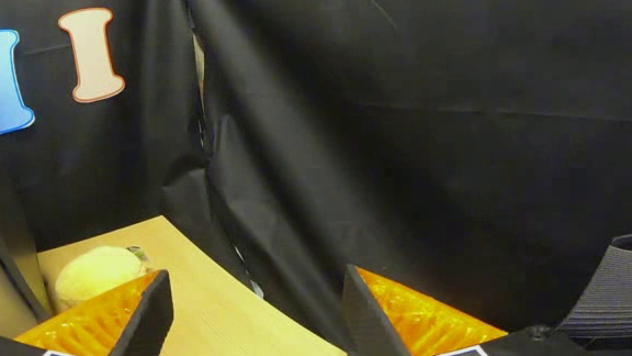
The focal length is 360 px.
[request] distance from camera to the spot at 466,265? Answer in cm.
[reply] 67.9
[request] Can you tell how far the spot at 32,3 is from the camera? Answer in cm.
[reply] 57.0
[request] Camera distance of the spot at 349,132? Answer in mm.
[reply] 757
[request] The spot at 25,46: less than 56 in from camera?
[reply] yes
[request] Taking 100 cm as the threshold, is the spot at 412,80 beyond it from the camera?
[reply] no
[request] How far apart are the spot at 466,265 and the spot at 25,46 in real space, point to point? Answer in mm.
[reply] 1212
